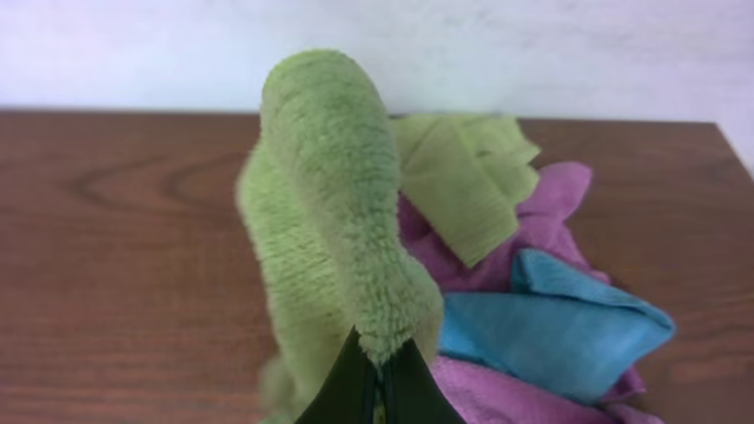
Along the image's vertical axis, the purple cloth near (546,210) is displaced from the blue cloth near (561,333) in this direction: up.
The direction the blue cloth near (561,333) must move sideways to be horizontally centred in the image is left.
